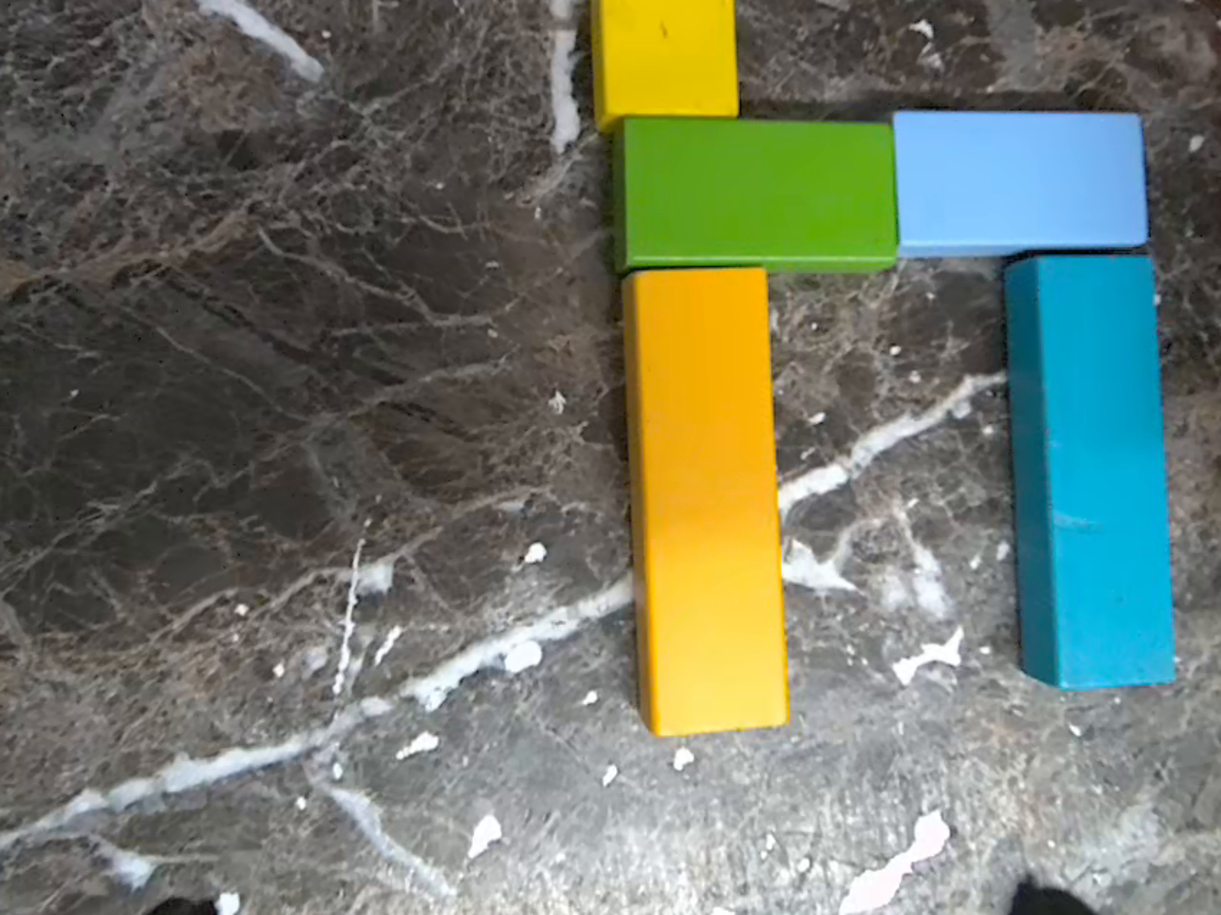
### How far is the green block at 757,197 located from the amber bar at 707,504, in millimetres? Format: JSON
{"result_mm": 62}

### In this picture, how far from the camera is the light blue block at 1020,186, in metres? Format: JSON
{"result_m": 0.216}

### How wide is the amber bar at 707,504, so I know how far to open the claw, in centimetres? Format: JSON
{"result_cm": 3.1}

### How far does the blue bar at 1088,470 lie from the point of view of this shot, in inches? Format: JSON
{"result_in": 8.5}

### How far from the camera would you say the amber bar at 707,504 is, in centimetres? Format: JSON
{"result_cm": 20.2}

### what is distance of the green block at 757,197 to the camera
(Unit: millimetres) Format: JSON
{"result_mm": 206}

